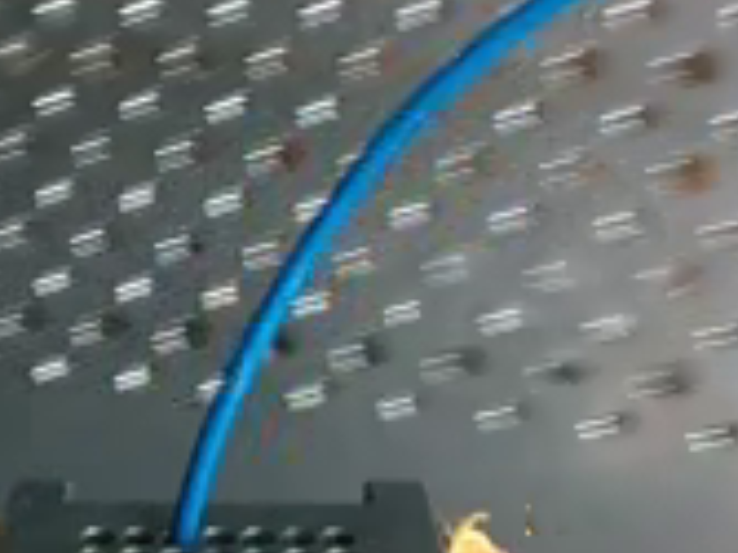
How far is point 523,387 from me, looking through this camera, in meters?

From the lens, point 523,387 is about 0.274m away.

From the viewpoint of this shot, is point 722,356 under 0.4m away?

yes

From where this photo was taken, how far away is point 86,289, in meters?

The distance between the lens and point 86,289 is 0.291m.

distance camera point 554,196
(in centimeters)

Along the camera's viewing axis, point 554,196 is 27.2cm out.

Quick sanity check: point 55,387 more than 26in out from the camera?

no

